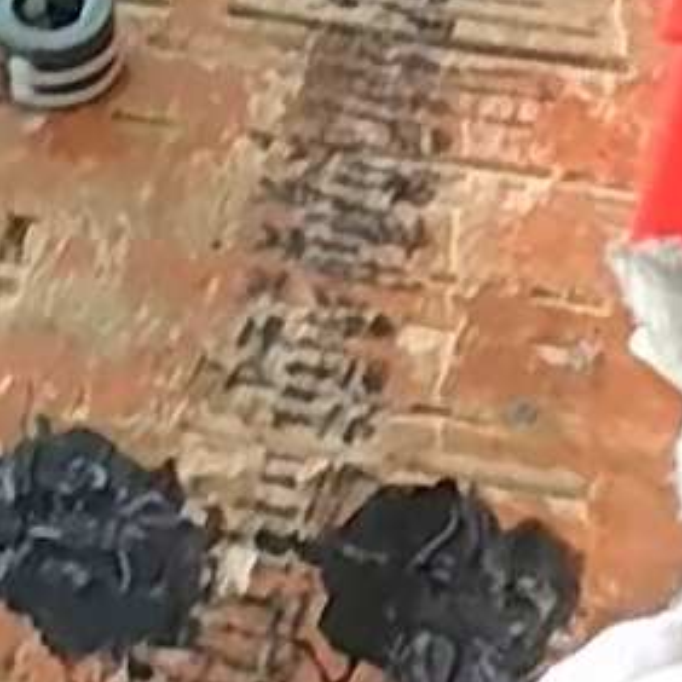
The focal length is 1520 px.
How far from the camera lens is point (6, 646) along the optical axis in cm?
43.6

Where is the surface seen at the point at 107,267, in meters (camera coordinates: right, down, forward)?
(-0.080, -0.025, 0.517)

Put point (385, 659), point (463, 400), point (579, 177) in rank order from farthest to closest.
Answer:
point (579, 177), point (463, 400), point (385, 659)

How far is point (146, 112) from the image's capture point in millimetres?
561

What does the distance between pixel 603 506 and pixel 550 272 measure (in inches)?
3.61

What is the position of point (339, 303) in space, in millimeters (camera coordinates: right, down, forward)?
(0, -13, 511)

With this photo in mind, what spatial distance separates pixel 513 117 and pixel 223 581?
8.48 inches

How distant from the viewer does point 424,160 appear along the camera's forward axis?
1.799ft

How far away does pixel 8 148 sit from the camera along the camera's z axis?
1.791 ft

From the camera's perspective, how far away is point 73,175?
1.774 ft

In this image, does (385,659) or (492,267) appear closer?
(385,659)

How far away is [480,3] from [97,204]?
176mm

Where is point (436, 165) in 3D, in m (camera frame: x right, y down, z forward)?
(0.034, -0.063, 0.547)

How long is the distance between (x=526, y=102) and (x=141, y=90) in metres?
0.143

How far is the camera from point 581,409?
1.603 ft

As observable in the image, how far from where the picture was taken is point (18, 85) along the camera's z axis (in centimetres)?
54.3

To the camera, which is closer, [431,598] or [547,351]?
[431,598]

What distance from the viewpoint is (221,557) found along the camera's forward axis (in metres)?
0.452

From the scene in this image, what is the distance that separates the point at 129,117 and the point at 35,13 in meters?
0.051

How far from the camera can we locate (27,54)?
0.535m

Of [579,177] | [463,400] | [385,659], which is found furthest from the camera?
[579,177]

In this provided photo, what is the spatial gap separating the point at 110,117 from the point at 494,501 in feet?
0.677

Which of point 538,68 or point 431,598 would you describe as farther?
point 538,68
